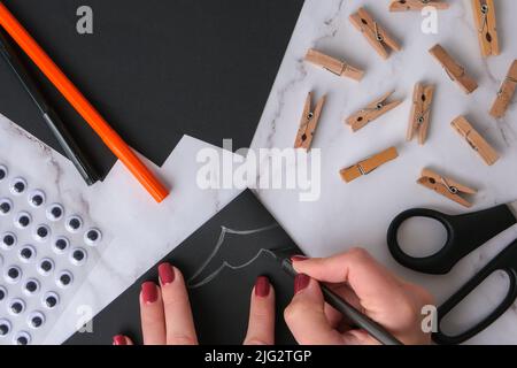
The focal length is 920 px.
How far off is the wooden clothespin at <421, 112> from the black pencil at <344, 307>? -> about 164 millimetres
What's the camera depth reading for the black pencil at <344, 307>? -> about 623 millimetres
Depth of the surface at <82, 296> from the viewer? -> about 681 millimetres
